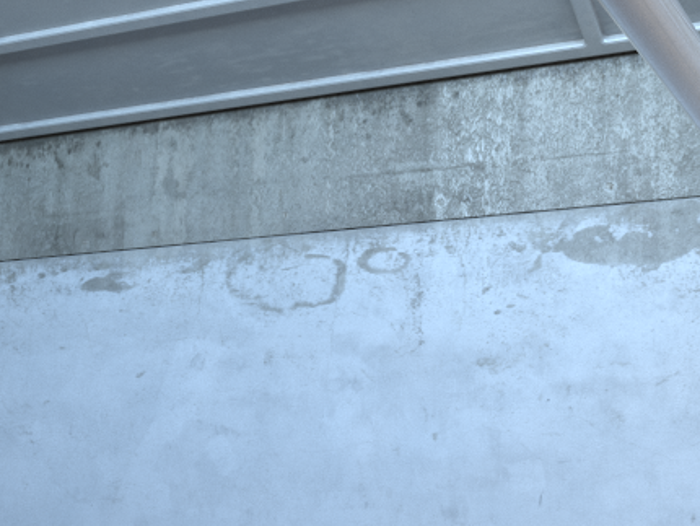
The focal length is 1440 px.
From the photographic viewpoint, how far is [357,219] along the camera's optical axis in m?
4.81

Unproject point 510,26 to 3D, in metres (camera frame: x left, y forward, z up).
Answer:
(-0.49, 4.55, 0.73)

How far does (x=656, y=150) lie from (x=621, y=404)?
0.77 meters

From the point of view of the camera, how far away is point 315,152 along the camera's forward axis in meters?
4.92

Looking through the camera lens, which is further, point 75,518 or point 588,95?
point 75,518

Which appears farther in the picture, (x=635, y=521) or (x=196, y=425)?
(x=196, y=425)

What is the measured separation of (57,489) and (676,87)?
318 cm

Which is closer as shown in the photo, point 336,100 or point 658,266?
point 658,266

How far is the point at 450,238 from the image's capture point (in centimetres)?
466

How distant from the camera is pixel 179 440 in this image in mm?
4928

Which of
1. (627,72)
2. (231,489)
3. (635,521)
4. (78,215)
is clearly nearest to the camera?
(635,521)

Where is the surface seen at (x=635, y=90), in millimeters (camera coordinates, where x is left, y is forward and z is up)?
(-864, 4493, 523)

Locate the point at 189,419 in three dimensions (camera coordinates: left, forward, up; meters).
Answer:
(0.55, 4.93, -0.54)

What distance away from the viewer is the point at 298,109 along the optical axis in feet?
16.3

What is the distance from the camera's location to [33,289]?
5.31 meters

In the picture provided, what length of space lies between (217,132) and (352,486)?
4.44 ft

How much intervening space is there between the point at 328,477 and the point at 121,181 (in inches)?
54.1

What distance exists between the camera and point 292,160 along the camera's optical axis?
4.95 m

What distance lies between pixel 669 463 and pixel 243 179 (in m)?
1.74

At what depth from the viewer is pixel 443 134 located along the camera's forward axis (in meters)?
4.73

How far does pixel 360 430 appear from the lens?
15.3 ft

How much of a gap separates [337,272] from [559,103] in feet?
2.93

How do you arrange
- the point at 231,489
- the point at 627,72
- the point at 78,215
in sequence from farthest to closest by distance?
the point at 78,215 > the point at 231,489 > the point at 627,72
